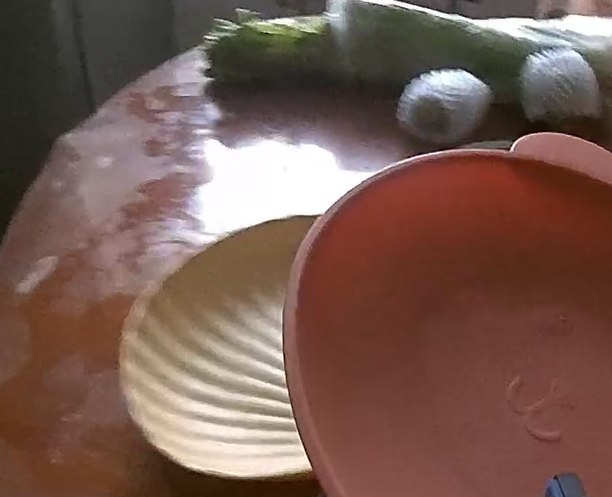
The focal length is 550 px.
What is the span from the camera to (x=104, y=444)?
0.206 metres

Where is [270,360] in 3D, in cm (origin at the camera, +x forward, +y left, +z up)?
(22.3, 1.5, -4.5)

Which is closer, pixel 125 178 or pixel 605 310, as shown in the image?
pixel 605 310

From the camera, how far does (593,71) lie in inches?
16.47

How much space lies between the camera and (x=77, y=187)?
1.266ft

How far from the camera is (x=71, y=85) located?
84.1 cm

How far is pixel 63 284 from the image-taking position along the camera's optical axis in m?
0.294

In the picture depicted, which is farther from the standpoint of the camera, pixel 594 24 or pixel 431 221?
pixel 594 24

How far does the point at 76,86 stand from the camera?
86.1 centimetres

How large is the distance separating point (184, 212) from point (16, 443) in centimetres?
17.4

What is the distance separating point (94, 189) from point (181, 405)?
9.13 inches

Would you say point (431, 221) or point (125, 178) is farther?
point (125, 178)

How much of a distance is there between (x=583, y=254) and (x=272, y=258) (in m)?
0.146

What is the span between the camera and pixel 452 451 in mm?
125

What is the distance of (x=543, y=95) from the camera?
1.273 feet

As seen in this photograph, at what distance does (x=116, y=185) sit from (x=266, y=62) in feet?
0.601

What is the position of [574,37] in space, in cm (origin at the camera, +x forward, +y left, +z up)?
(43.1, -22.7, 20.3)
